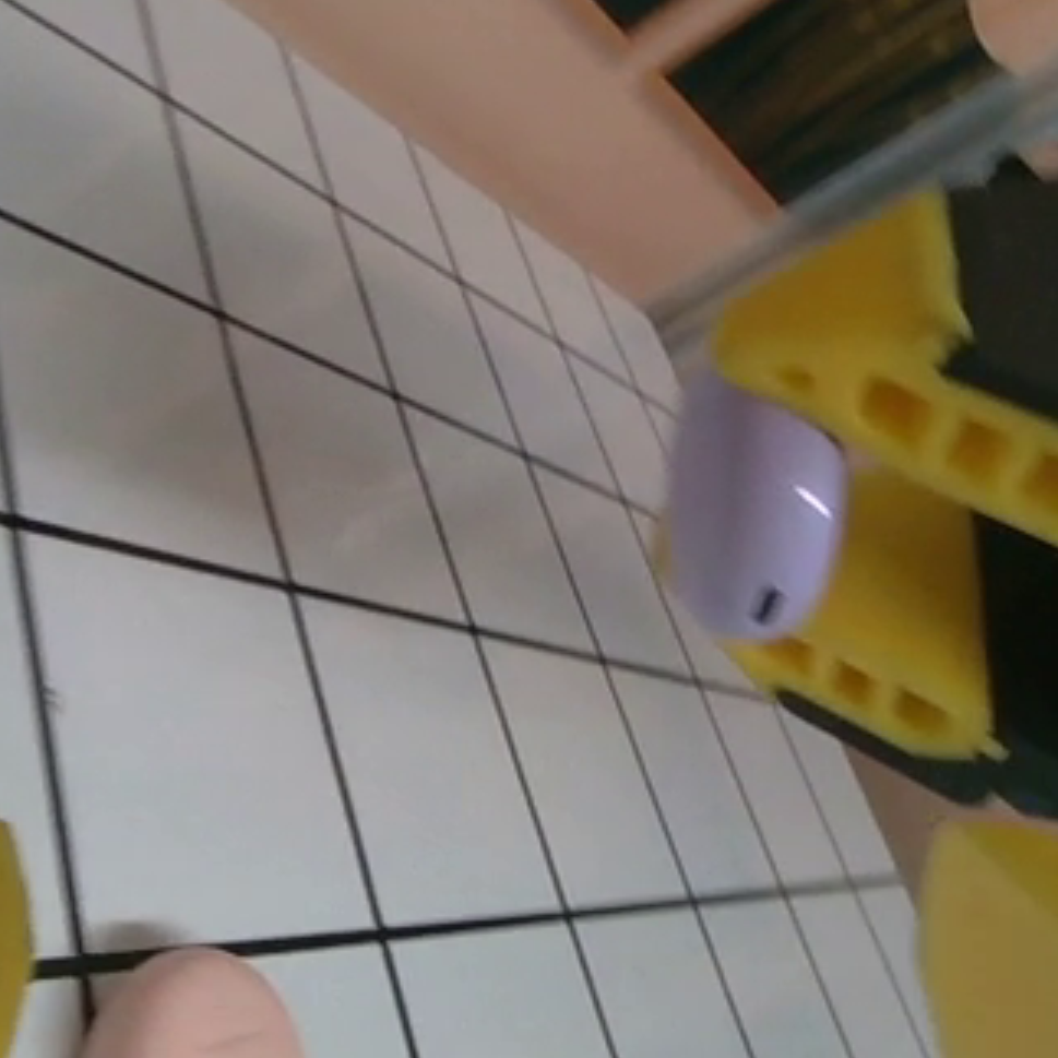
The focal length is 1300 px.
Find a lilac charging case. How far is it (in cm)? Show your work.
Pixel: (758, 486)
Opposite edges: (729, 638), (774, 403)
Apparent size = √((774 - 729)² + (638 - 403)²) = 239 px
Physical size ≈ 3.7 cm
Depth = focal length · physical size / apparent size = 1300 · 3.7 / 239 = 20.1 cm
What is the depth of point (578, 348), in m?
0.74
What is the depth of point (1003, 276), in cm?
17.8
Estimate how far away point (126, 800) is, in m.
0.29
